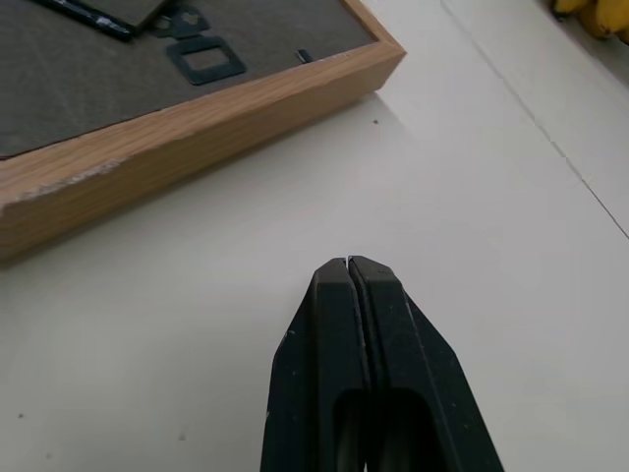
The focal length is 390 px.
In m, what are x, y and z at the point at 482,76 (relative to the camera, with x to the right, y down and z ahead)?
(0.104, -0.096, 0.232)

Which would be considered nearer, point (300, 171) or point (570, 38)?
point (300, 171)

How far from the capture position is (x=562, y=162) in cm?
22.5

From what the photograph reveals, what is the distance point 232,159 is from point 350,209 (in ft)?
0.153

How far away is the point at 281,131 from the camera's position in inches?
5.53

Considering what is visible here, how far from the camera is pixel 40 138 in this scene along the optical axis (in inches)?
3.54

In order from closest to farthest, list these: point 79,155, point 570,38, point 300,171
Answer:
point 79,155
point 300,171
point 570,38

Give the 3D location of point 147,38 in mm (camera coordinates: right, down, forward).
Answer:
(-50, -60, 118)

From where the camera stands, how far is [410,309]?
0.234 ft

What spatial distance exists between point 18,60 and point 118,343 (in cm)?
7.6

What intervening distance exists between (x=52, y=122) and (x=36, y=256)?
1.31 inches

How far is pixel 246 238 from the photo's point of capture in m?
0.122

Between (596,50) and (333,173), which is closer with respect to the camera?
(333,173)

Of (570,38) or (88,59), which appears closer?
(88,59)

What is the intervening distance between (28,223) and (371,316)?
0.258ft

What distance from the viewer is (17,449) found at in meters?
0.077

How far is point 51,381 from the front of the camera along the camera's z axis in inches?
3.34

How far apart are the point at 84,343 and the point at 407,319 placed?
75mm

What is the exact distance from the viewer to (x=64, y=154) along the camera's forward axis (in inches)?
3.51

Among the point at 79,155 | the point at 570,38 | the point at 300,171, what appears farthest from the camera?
the point at 570,38

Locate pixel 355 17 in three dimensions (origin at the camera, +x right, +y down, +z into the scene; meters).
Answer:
(0.020, -0.093, 0.164)

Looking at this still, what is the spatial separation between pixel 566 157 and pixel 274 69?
0.631 feet

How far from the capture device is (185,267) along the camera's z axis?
0.361ft
